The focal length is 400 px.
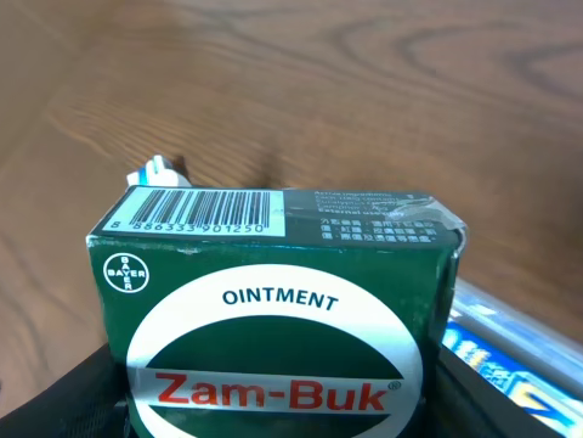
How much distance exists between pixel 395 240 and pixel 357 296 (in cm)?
1.1

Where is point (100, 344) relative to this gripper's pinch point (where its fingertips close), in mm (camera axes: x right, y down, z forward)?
(-203, 102, 323)

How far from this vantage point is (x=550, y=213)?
0.947 ft

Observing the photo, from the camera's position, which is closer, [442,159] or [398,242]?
[398,242]

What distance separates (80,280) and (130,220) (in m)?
0.47

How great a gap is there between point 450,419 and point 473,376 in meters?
0.01

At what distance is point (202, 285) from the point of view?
67mm

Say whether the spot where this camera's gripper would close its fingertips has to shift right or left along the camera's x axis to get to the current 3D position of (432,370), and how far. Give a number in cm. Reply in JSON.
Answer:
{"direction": "right", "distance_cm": 3.0}

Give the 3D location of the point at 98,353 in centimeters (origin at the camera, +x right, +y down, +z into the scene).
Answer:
(-4.2, 2.9, 8.4)

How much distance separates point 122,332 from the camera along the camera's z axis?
71 mm

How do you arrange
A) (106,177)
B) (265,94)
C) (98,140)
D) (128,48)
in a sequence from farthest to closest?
1. (128,48)
2. (98,140)
3. (106,177)
4. (265,94)

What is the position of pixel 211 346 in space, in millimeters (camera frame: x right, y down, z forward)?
(-15, 23, 71)

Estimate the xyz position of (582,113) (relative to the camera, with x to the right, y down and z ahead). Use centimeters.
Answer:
(22.2, -8.0, 30.6)

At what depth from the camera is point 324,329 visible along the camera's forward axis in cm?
7.0

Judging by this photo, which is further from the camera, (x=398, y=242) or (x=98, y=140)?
(x=98, y=140)

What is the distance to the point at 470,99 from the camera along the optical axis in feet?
1.14

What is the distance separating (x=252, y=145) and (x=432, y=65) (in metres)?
0.20

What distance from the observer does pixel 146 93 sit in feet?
1.85

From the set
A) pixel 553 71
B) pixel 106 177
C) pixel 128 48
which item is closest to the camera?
pixel 553 71

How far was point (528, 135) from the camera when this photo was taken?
31.6cm

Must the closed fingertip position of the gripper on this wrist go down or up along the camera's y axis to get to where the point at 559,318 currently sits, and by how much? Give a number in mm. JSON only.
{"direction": "down", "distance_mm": 30}

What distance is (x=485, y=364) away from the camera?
24.1 centimetres

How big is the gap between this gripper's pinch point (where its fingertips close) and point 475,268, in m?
0.24

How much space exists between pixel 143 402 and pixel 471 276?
27.1 cm

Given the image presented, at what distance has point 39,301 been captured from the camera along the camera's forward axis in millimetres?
489

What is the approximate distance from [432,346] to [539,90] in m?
0.33
